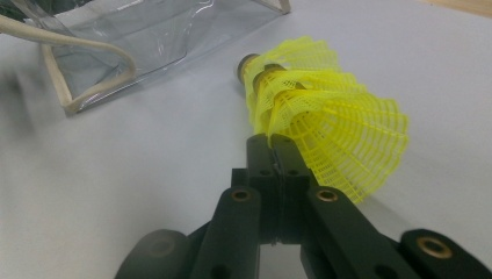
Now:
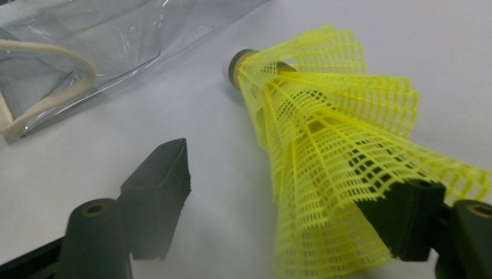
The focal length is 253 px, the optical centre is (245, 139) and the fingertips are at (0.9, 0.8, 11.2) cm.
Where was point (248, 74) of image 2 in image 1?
[249, 72]
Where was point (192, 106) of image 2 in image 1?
[207, 97]
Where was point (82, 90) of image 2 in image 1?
[124, 80]
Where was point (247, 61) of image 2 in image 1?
[251, 62]
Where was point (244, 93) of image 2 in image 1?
[246, 87]
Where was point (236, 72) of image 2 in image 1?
[242, 71]
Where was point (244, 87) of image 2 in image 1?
[246, 82]
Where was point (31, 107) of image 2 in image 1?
[86, 90]
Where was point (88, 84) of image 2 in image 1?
[129, 75]
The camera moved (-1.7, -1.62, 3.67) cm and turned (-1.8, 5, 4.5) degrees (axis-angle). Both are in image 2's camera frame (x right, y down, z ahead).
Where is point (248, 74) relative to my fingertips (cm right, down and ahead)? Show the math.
Match in image 1: (249, 72)
Lens distortion: small
Corrected for the turn = (249, 72) rotated by (1.8, -5, -4.5) degrees = (221, 64)
Disparity in x = 221 - 248 = -27 px
Pixels from centre = 221 - 245 = -24 px
Depth = (focal length * move right - pixels from centre * move ahead) / disparity = (253 * (-1.7) - (-24) * 3.67) / (-27) = (-430.1 - (-88.08)) / (-27) = -342.02 / (-27) = 12.7 cm
Right of the camera = (x - centre x) * depth / focal length = (248 - 245) * 12.7 / 253 = 0.2 cm
Down from the camera = (y - centre y) * depth / focal length = (74 - 139) * 12.7 / 253 = -3.3 cm
Offset = (right, down, depth) - fingertips = (0.2, -3.3, 12.7) - (0.9, 0.8, 11.2) = (-0.7, -4.1, 1.5) cm
Between the fingers? no
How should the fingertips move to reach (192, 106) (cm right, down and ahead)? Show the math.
Match in image 1: (207, 97)
Lens distortion: small
Corrected for the turn = (207, 97) rotated by (1.8, -5, -4.5) degrees = (180, 92)
Disparity in y = 92 - 106 = -14 px
Pixels from centre = 92 - 139 = -47 px
Depth = (focal length * move down - pixels from centre * move ahead) / disparity = (253 * (-1.62) - (-47) * 3.67) / (-14) = (-409.86 - (-172.49)) / (-14) = -237.37 / (-14) = 17.0 cm
Right of the camera = (x - centre x) * depth / focal length = (192 - 245) * 17.0 / 253 = -3.6 cm
Down from the camera = (y - centre y) * depth / focal length = (106 - 139) * 17.0 / 253 = -2.2 cm
Offset = (right, down, depth) - fingertips = (-3.6, -2.2, 17.0) - (0.9, 0.8, 11.2) = (-4.5, -3.0, 5.8) cm
Between the fingers? no
